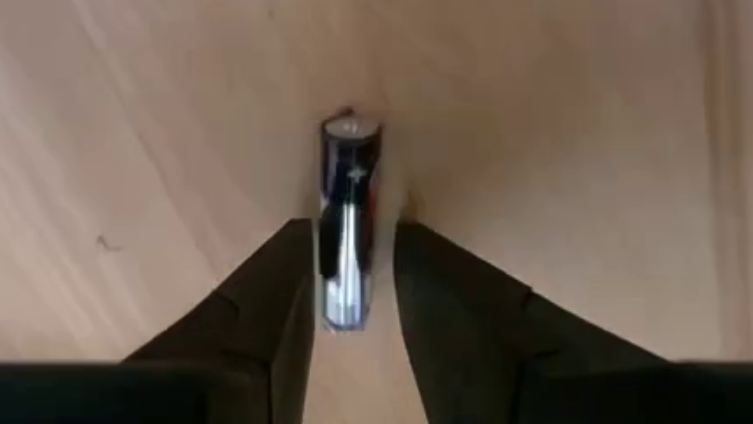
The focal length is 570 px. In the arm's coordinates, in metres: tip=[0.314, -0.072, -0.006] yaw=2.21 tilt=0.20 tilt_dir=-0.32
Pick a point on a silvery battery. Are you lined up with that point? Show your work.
Silvery battery: pixel (345, 204)
Where the gripper would land: (365, 246)
Offset right in the picture ≈ -0.004 m
Offset up in the picture ≈ 0.012 m
Picture right, in the arm's axes = (cos(yaw), sin(yaw)) = (cos(2.21), sin(2.21)) = (-0.597, 0.803)
Picture up, in the arm's axes = (-sin(yaw), cos(yaw)) = (-0.803, -0.597)
Move = offset right × picture right + offset up × picture up = -0.004 × (-0.597, 0.803) + 0.012 × (-0.803, -0.597) = (-0.007, -0.010) m
Goal = tip + move = (0.314, -0.072) + (-0.007, -0.010) = (0.307, -0.082) m
Length of the move = √((-0.007)² + (-0.010)²) = 0.012 m
Lined up (within 0.02 m)? 0.012 < 0.02, so yes
